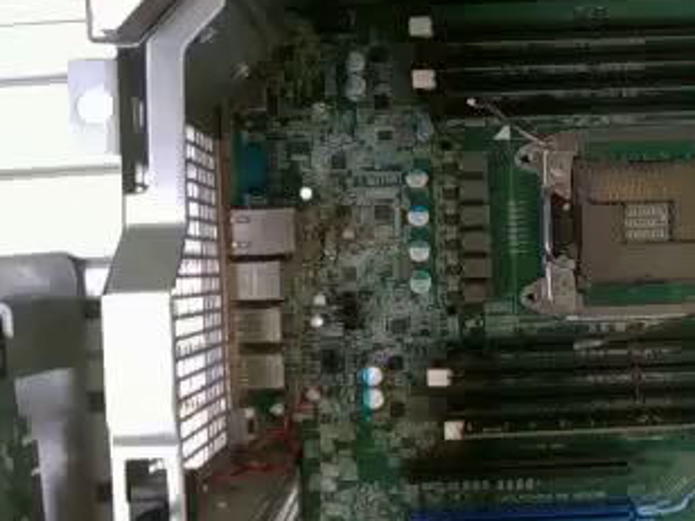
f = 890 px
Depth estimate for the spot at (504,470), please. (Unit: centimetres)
The camera is 35 cm from the spot at (504,470).
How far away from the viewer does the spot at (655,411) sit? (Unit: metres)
It's roughly 0.34 m from the lens.
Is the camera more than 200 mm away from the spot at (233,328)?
yep
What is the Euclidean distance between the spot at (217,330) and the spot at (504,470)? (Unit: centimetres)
Estimated: 13 cm.
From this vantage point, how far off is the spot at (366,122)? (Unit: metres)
Roughly 0.36 m.
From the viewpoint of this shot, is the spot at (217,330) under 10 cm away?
nope
